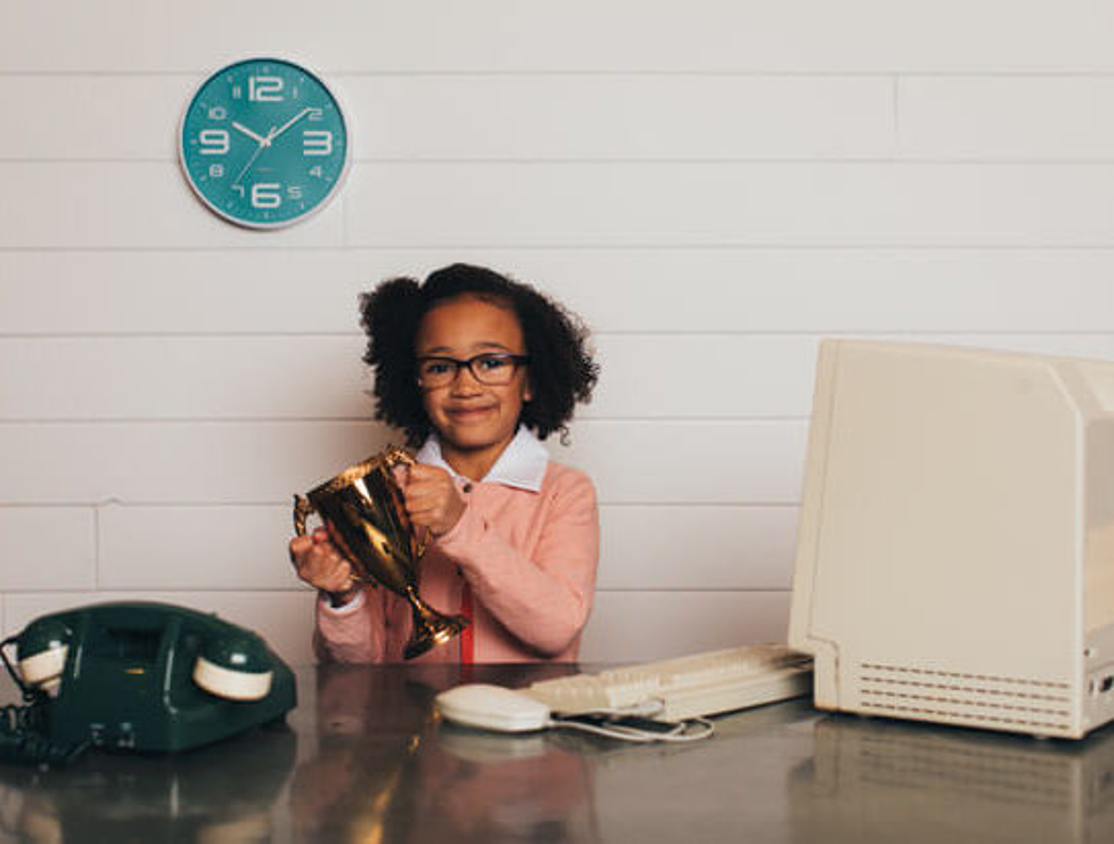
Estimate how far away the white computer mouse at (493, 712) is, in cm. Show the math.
Edge pixels: (434, 699), (551, 717)
Real span ≈ 10.0 cm
Span in the image = √((551 − 434)² + (717 − 699)²) = 118 px
Focal length ≈ 1300 px
Depth = focal length × real span ÷ span in the image = 1300 × 10.0 ÷ 118 = 110.2 cm
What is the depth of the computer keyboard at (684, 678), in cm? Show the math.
Edge pixels: (551, 711), (812, 667)
Real span ≈ 23.6 cm
Span in the image = √((812 − 551)² + (711 − 667)²) = 265 px
Depth = focal length × real span ÷ span in the image = 1300 × 23.6 ÷ 265 = 115.8 cm
